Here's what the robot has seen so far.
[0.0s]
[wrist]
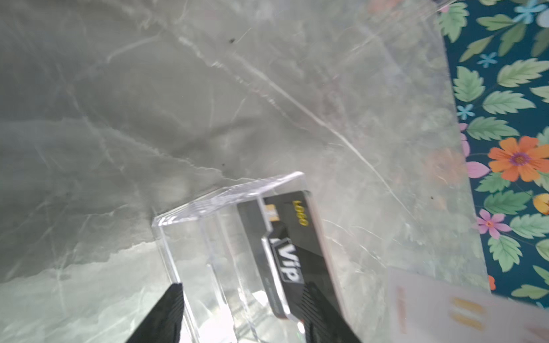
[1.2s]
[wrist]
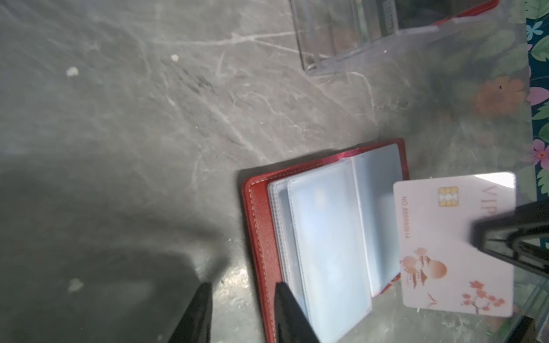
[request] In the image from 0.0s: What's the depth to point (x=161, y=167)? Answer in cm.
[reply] 15.0 centimetres
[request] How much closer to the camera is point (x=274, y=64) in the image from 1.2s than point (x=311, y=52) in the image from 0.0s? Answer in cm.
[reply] 13.4 centimetres
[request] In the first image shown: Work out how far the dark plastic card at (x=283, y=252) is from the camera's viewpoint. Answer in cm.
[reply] 15.1 centimetres
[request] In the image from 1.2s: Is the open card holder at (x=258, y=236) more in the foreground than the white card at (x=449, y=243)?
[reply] yes
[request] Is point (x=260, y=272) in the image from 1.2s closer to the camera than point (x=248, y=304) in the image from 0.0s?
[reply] yes
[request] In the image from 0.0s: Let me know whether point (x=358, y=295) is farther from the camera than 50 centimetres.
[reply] no
